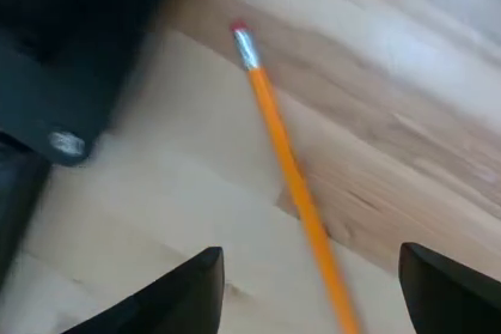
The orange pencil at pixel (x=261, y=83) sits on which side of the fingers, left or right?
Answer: Left
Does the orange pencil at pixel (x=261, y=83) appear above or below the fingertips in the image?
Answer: Above
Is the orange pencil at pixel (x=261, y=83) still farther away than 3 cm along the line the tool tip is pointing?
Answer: Yes
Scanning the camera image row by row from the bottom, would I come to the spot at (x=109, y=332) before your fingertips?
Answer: Yes
